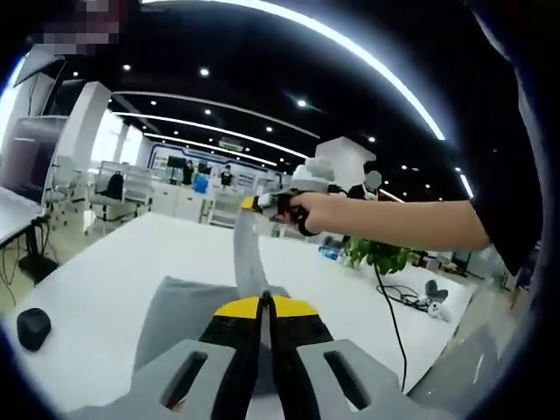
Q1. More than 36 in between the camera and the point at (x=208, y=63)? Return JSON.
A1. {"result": true}

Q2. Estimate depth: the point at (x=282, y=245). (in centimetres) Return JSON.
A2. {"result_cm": 114.0}

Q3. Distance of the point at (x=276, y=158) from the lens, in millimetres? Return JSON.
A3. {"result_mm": 5683}

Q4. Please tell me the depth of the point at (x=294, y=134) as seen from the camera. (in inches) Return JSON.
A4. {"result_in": 181.2}

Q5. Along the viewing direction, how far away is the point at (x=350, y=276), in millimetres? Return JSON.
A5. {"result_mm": 825}

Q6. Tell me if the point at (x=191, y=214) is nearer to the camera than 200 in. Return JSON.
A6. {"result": true}

